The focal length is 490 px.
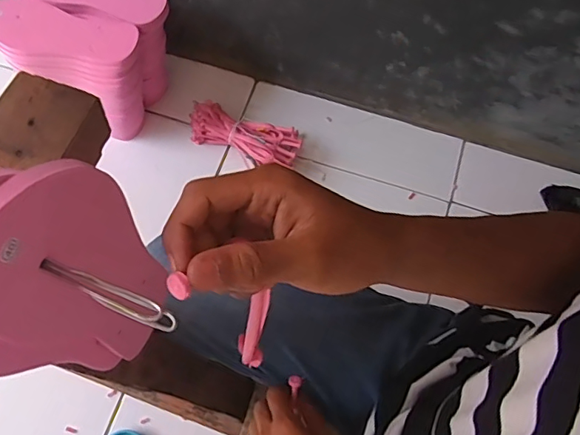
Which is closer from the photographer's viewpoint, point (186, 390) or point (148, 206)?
point (186, 390)

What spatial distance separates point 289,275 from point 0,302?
5.22 inches

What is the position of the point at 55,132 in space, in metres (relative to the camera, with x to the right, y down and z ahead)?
(-0.132, -0.048, 0.260)

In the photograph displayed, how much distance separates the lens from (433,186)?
87.0 cm

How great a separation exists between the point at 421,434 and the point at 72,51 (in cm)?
64.6

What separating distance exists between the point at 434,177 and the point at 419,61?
0.671ft

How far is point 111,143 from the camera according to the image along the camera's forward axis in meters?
0.861

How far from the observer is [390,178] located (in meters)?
0.879

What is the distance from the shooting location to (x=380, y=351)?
20.25 inches

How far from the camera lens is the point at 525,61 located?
2.383 ft

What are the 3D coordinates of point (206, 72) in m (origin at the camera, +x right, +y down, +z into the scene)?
(-0.163, -0.282, 0.920)

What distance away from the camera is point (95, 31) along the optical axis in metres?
0.691

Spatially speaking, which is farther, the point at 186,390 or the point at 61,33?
the point at 61,33

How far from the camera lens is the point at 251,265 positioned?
0.754 feet

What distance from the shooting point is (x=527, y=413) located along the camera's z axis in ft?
0.969

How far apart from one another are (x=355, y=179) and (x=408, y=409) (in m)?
0.460

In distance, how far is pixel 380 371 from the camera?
1.669 ft

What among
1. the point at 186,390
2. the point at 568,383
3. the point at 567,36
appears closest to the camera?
the point at 568,383

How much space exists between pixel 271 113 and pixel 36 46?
1.372 ft

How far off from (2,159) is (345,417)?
43.1 cm

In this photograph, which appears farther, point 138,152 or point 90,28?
point 138,152

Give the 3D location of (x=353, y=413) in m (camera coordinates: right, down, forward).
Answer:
(0.061, 0.198, 0.534)

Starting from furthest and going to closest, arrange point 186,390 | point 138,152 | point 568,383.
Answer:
point 138,152 > point 186,390 > point 568,383
